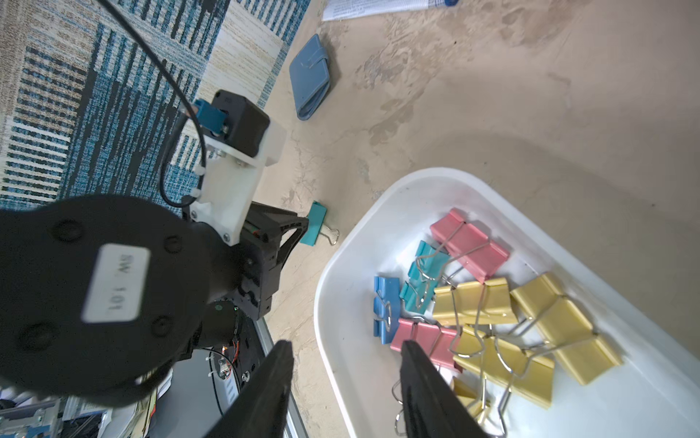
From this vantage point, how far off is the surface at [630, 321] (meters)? 0.093
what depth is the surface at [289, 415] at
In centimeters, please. 30.0
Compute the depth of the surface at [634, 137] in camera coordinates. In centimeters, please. 14.5
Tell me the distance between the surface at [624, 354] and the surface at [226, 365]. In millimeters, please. 467
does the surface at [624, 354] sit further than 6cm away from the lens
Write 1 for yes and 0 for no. 1
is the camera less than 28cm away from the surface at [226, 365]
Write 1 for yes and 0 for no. 0
